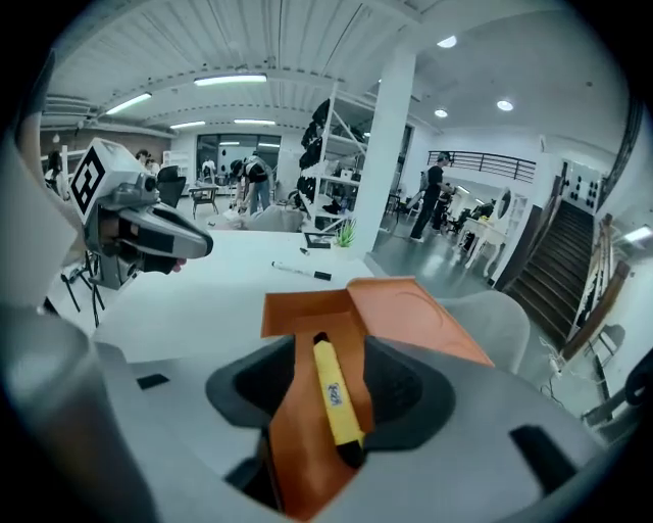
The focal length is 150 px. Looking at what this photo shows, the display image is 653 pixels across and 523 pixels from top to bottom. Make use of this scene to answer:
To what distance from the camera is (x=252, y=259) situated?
37.6cm

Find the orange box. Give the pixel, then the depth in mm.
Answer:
(413,306), 209 mm

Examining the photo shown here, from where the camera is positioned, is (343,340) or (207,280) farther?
(207,280)

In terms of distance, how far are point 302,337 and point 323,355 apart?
1.96 inches

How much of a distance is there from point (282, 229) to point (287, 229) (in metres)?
0.086

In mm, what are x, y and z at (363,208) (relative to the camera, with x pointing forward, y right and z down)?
(1561, 357, -557)

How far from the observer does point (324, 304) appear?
242 mm

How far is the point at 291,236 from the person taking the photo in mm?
551

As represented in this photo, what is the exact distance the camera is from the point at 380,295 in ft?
0.731

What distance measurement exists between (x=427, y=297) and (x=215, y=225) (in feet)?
8.403

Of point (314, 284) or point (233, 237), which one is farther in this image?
point (233, 237)

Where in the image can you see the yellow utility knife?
(337, 403)

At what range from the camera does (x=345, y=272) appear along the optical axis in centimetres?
40.1

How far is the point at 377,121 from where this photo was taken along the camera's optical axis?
117.4cm

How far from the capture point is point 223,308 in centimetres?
22.8

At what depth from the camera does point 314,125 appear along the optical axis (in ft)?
5.476

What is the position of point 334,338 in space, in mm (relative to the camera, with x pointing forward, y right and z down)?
(221, 6, 118)

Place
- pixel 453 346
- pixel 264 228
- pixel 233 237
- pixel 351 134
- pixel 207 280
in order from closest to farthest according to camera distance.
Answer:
1. pixel 453 346
2. pixel 207 280
3. pixel 233 237
4. pixel 351 134
5. pixel 264 228

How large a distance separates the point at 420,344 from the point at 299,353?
15.7 cm
